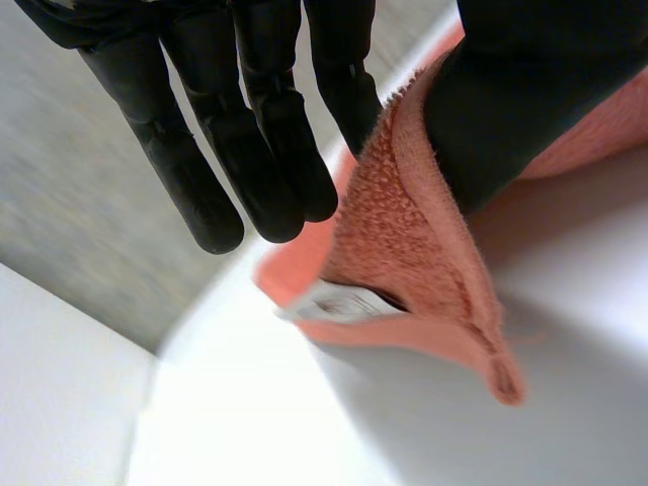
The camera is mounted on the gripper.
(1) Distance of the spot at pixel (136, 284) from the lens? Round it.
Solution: Approximately 0.56m
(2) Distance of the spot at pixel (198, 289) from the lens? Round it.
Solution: Approximately 0.59m
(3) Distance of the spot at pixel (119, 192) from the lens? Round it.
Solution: Approximately 0.53m
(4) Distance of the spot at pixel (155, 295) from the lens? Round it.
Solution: Approximately 0.57m
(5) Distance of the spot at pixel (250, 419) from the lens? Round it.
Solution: Approximately 0.30m
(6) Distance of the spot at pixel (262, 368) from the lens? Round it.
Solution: Approximately 0.34m
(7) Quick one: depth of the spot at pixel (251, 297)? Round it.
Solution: Approximately 0.45m
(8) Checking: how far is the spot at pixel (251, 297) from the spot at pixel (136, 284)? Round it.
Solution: Approximately 0.21m
